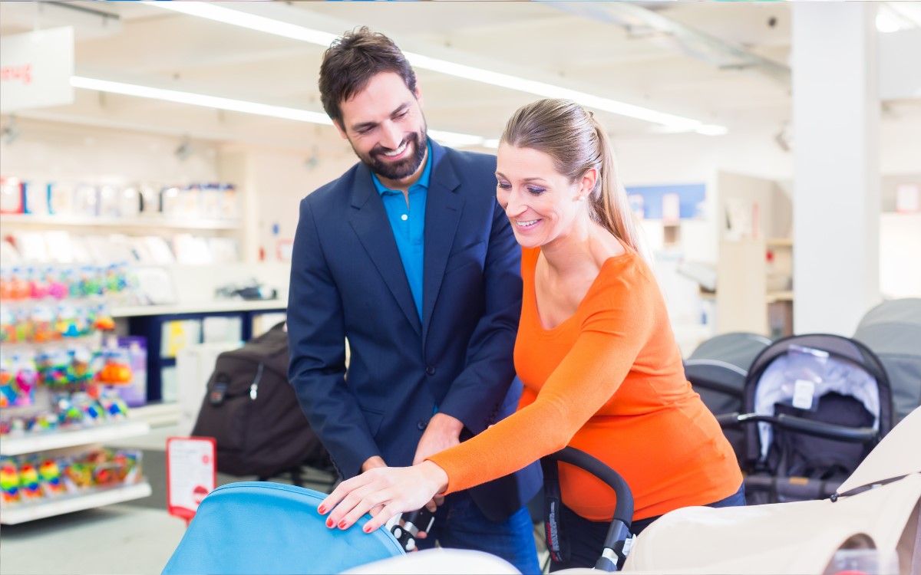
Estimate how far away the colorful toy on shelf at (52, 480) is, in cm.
464.5
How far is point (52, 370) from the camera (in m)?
4.590
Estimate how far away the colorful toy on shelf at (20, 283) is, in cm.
447.7
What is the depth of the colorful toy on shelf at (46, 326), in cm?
452.7
